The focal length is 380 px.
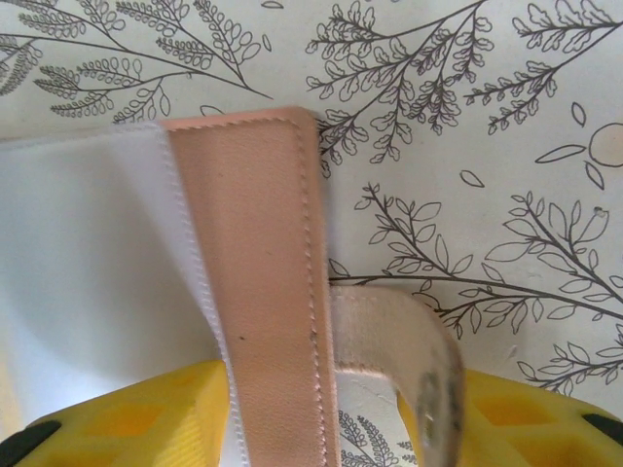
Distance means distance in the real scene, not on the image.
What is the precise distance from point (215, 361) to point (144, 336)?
22 mm

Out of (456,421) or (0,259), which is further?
(0,259)

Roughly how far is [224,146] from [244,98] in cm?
1.2

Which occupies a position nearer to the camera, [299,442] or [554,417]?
[554,417]

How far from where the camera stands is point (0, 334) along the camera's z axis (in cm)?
10.6

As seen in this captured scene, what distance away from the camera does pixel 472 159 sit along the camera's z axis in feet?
0.266

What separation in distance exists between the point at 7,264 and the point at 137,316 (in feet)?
0.131

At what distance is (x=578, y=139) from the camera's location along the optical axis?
77 mm

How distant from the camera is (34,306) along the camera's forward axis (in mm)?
102

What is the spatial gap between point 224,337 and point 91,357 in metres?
0.039

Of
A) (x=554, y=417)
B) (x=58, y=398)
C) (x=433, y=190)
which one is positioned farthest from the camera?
(x=58, y=398)

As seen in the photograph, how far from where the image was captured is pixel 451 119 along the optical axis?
0.081m

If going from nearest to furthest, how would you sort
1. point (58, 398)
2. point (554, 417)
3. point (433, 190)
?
point (554, 417), point (433, 190), point (58, 398)

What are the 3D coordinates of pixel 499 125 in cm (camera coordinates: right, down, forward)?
(3.9, -2.2, 7.9)

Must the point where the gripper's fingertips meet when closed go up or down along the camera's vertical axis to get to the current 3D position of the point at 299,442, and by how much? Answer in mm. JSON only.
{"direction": "down", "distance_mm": 18}

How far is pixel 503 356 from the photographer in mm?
86

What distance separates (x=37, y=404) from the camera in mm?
107

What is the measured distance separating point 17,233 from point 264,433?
84 millimetres

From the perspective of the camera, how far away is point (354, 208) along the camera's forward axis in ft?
0.287

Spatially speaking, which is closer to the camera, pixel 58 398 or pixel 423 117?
pixel 423 117

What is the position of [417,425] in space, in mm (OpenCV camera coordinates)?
(24, 45, 88)

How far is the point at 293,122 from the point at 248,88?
0.014 m

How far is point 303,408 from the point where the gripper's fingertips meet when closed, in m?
0.009

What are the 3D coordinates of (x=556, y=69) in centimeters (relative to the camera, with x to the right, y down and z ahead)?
(4.9, -3.3, 7.6)

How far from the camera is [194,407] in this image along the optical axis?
7.1 cm

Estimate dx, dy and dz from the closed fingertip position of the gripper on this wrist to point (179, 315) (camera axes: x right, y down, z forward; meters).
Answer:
(-0.035, -0.015, 0.001)

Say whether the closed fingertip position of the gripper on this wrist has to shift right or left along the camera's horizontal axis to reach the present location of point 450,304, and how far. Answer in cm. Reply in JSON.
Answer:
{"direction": "right", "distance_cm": 3.0}
